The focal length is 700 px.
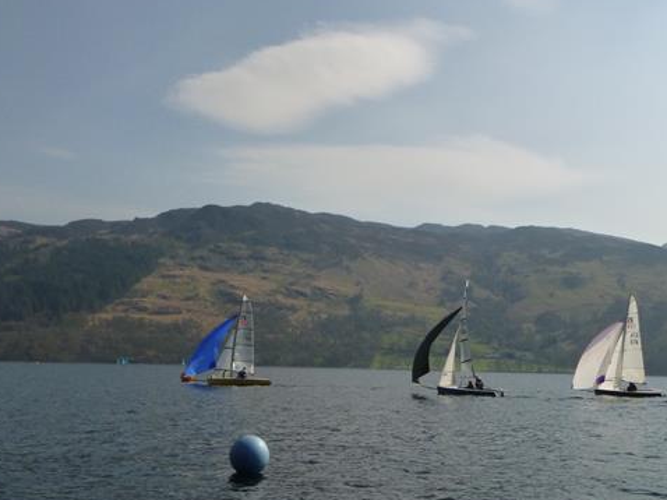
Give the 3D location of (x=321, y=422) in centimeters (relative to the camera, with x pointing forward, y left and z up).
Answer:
(6699, 108, -1672)

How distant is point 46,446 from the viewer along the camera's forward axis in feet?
154

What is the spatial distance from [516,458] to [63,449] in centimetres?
2858

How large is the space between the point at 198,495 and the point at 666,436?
43.7 metres

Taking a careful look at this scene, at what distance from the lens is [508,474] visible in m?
36.1

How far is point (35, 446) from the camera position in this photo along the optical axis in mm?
46747

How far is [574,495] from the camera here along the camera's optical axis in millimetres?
30276

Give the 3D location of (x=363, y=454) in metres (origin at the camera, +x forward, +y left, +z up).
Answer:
(44.09, -1.94, -13.15)

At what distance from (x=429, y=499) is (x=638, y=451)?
24724 millimetres

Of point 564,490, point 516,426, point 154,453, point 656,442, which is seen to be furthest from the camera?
point 516,426

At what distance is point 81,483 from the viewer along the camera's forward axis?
32.8 m

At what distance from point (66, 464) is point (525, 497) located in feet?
80.7

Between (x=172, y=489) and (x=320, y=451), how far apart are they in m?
15.1

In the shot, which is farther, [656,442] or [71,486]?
[656,442]

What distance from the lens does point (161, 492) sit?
3107cm

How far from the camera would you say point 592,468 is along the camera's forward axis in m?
38.6

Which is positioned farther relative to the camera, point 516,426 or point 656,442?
point 516,426

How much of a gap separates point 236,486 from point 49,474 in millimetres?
9858

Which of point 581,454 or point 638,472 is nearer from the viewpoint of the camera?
point 638,472

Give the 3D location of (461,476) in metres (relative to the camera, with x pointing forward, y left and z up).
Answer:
(35.25, -6.63, -11.83)

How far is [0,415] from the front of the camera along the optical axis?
69686mm

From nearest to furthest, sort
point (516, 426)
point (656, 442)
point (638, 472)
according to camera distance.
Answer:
point (638, 472), point (656, 442), point (516, 426)

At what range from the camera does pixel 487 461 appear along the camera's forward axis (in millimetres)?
40853
